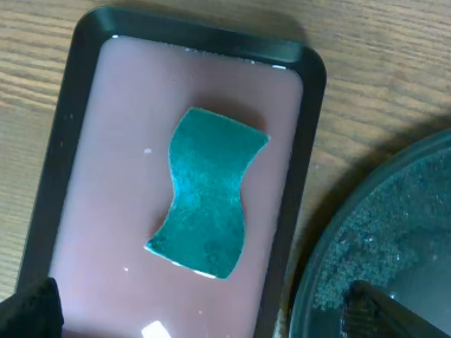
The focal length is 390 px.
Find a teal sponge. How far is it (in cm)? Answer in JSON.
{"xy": [210, 192], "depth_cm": 28.4}
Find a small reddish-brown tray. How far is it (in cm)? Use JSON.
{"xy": [63, 188], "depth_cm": 30.6}
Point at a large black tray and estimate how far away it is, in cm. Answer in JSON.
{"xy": [291, 187], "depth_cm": 30.3}
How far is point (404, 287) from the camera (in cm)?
30.2
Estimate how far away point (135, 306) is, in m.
0.310
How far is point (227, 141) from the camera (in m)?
0.284
